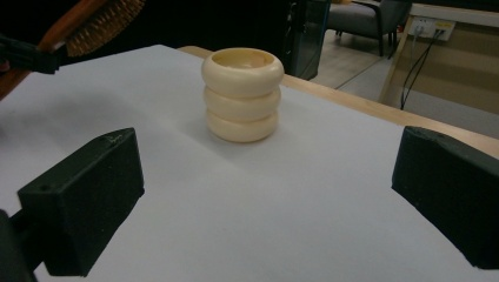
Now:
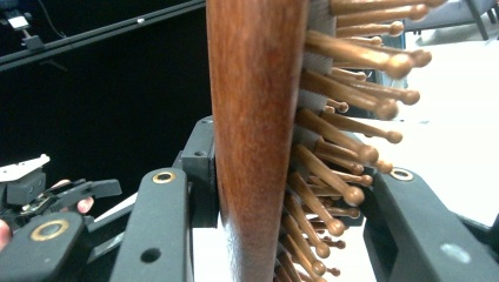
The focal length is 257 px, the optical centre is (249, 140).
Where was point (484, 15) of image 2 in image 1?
[385, 36]
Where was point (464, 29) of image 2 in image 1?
[370, 43]
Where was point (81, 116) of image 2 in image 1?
out of view
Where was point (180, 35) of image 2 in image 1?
out of view
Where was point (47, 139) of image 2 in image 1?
out of view
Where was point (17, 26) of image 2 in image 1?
out of view
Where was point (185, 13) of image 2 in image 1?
out of view
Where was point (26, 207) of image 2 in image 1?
out of view
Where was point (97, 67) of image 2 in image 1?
out of view
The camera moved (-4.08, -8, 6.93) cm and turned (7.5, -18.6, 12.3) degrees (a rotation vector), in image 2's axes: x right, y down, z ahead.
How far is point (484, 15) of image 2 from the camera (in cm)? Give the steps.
In image 1: (385, 36)
Lens distortion: small
Corrected for the turn = (385, 36) rotated by (-7.5, 18.6, -12.3) degrees = (475, 12)
Parallax in x = 475 - 484 = -9 px, too small to triangulate
Estimated depth ≈ 262.8 cm
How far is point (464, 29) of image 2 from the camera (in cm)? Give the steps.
In image 1: (370, 43)
Lens distortion: small
Corrected for the turn = (370, 43) rotated by (-7.5, 18.6, -12.3) degrees = (457, 26)
Parallax in x = 457 - 464 = -7 px, too small to triangulate
Estimated depth ≈ 300.0 cm
